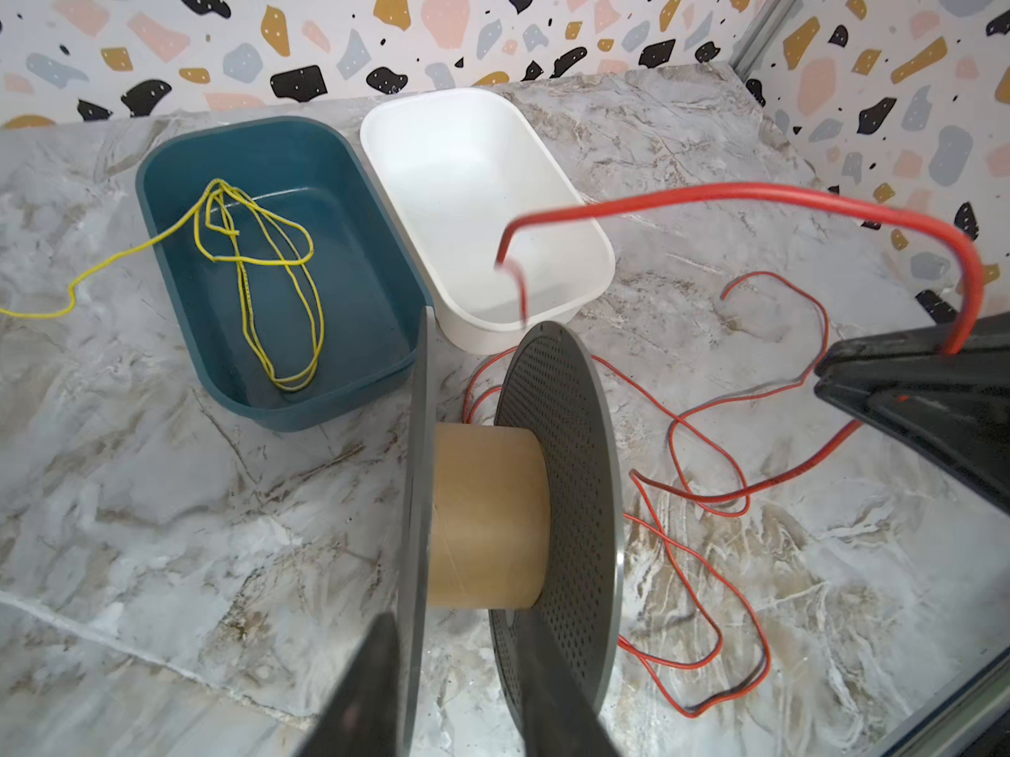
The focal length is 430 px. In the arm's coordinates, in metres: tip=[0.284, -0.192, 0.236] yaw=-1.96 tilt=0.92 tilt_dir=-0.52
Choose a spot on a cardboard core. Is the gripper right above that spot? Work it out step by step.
Cardboard core: pixel (488, 561)
Where the gripper would land: (434, 638)
Offset right in the picture ~ 0.029 m
Offset up in the picture ~ 0.026 m
Picture right, in the arm's axes = (cos(yaw), sin(yaw)) = (cos(-1.96), sin(-1.96)) = (-0.379, -0.925)
Picture up, in the arm's axes = (-sin(yaw), cos(yaw)) = (0.925, -0.379)
Move = offset right * picture right + offset up * picture up = 0.029 * (-0.379, -0.925) + 0.026 * (0.925, -0.379) = (0.013, -0.037) m
New position = tip + move = (0.284, -0.192) + (0.013, -0.037) = (0.297, -0.229) m
Distance to move = sqrt(0.013**2 + (-0.037)**2) = 0.039 m
Lined up (within 0.02 m)? 0.039 >= 0.02, so no
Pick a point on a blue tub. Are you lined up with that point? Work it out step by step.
Blue tub: pixel (286, 159)
Where the gripper would land: (434, 638)
Offset right in the picture ~ -0.126 m
Offset up in the picture ~ 0.357 m
Picture right, in the arm's axes = (cos(yaw), sin(yaw)) = (cos(-1.96), sin(-1.96)) = (-0.379, -0.925)
Picture up, in the arm's axes = (-sin(yaw), cos(yaw)) = (0.925, -0.379)
Move = offset right * picture right + offset up * picture up = -0.126 * (-0.379, -0.925) + 0.357 * (0.925, -0.379) = (0.378, -0.019) m
New position = tip + move = (0.284, -0.192) + (0.378, -0.019) = (0.662, -0.211) m
Distance to move = sqrt(0.378**2 + (-0.019)**2) = 0.378 m
Lined up (within 0.02 m)? 0.378 >= 0.02, so no
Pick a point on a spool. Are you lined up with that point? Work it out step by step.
Spool: pixel (514, 487)
Where the gripper would land: (434, 638)
Offset right in the picture ~ 0.040 m
Offset up in the picture ~ 0.055 m
Picture right, in the arm's axes = (cos(yaw), sin(yaw)) = (cos(-1.96), sin(-1.96)) = (-0.379, -0.925)
Picture up, in the arm's axes = (-sin(yaw), cos(yaw)) = (0.925, -0.379)
Move = offset right * picture right + offset up * picture up = 0.040 * (-0.379, -0.925) + 0.055 * (0.925, -0.379) = (0.036, -0.058) m
New position = tip + move = (0.284, -0.192) + (0.036, -0.058) = (0.320, -0.250) m
Distance to move = sqrt(0.036**2 + (-0.058)**2) = 0.068 m
Lined up (within 0.02 m)? 0.068 >= 0.02, so no
